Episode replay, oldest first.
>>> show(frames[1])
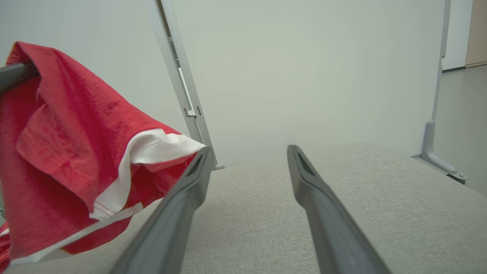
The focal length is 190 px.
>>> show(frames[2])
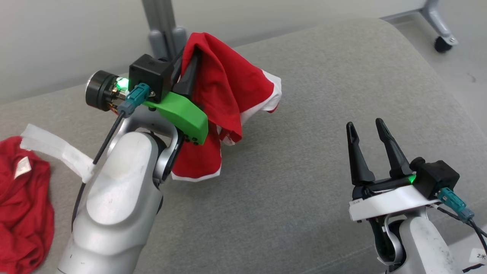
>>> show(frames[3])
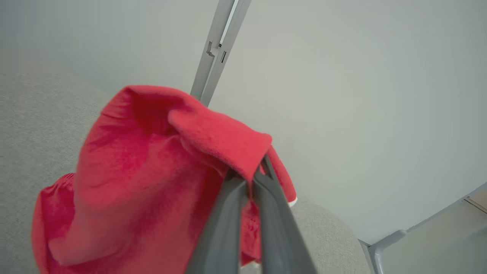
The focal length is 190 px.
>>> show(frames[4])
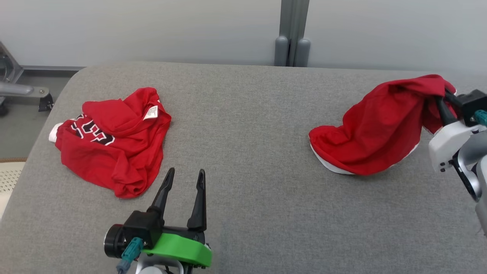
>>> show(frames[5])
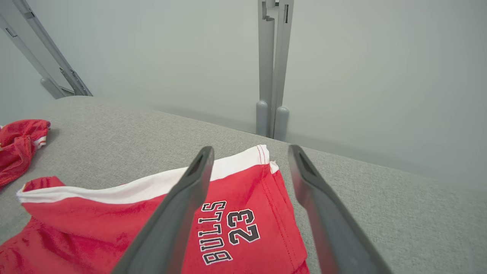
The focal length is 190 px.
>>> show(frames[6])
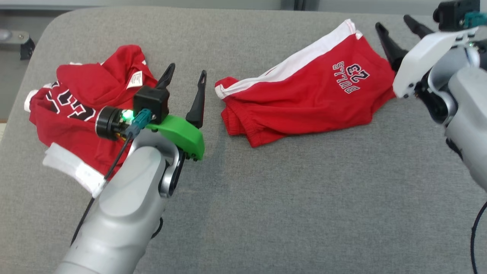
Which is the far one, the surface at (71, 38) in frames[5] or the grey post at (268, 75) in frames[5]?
I think the surface at (71, 38) in frames[5].
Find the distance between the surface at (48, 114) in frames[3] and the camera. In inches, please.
It's roughly 11.1 inches from the lens.
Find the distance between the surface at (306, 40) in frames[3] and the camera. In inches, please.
Roughly 20.0 inches.
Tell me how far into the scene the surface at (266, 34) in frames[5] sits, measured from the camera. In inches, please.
17.9 inches, roughly.
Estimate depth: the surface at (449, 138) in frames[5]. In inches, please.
17.3 inches.
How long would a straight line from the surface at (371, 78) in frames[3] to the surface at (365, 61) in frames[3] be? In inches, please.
I get 2.0 inches.
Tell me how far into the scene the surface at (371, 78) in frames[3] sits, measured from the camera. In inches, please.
The camera is 20.4 inches from the surface at (371, 78) in frames[3].
